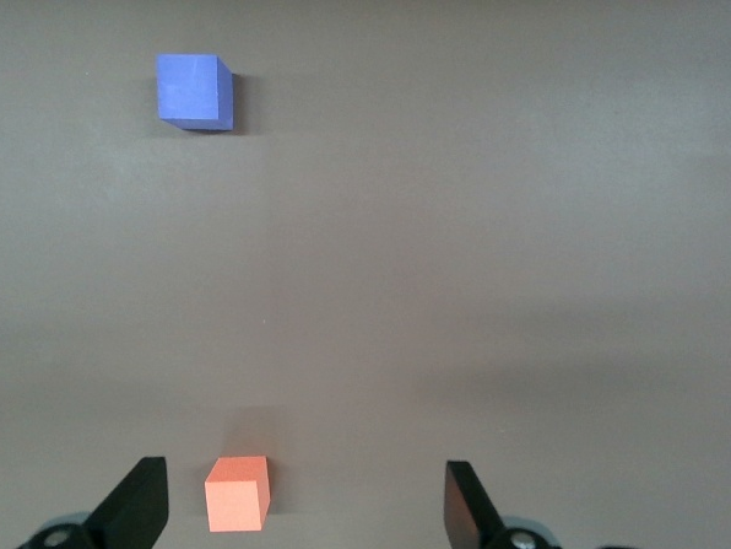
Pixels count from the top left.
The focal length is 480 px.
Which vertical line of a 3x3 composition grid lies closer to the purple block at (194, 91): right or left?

Left

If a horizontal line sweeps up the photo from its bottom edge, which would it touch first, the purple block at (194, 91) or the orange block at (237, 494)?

The orange block

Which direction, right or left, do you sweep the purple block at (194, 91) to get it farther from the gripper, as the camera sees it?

Left

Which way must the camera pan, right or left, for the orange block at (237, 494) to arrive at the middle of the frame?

Left

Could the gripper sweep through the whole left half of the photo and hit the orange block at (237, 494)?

Yes

